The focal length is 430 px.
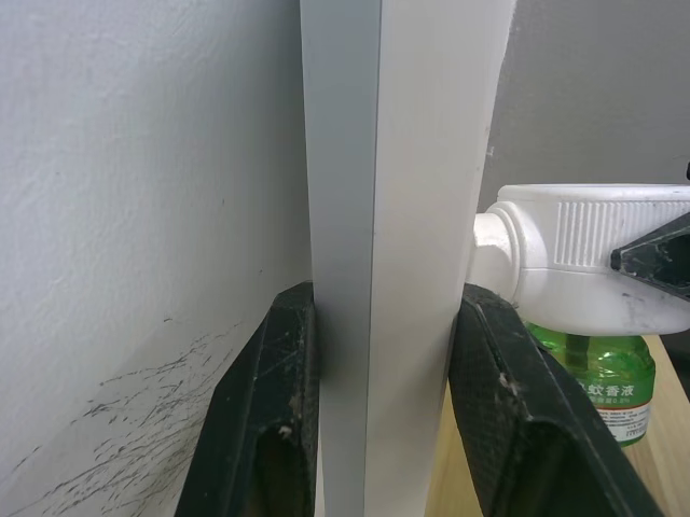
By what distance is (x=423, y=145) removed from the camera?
0.066 meters

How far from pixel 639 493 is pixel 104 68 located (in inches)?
3.93

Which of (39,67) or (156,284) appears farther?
(156,284)

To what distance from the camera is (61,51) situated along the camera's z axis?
0.211ft

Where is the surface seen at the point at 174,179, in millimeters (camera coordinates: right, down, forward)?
(-34, -17, 88)

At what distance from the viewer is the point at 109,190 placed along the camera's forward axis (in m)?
0.077

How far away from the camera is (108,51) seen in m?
0.070

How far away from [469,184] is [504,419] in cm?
3.7

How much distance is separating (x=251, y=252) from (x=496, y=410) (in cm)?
7.3

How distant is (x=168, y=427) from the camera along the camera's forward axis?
10.3cm

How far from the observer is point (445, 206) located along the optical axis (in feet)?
0.231

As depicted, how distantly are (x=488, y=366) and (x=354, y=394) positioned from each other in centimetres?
3.0

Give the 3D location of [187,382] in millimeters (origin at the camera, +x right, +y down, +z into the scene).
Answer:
(-38, 30, 106)

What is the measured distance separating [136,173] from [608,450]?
3.48 inches

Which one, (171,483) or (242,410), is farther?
(171,483)

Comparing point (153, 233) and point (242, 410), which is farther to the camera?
point (153, 233)

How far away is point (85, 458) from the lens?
0.281ft

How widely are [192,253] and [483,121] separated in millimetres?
67

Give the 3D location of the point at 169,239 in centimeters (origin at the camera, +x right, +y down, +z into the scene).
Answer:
(-3.6, -0.5, 9.0)

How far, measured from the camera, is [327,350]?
84 mm

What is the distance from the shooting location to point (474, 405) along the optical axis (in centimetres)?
7.3
